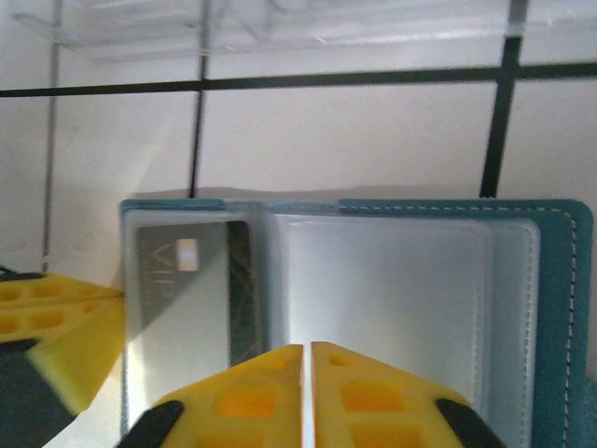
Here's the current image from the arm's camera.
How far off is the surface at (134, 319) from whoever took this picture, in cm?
approximately 14.1 centimetres

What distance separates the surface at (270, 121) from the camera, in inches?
approximately 4.8 inches

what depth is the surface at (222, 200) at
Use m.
approximately 0.132 metres

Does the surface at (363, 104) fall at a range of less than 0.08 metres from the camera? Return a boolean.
false

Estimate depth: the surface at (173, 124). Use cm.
approximately 14.3 centimetres

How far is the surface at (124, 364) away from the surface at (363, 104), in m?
approximately 0.146 metres

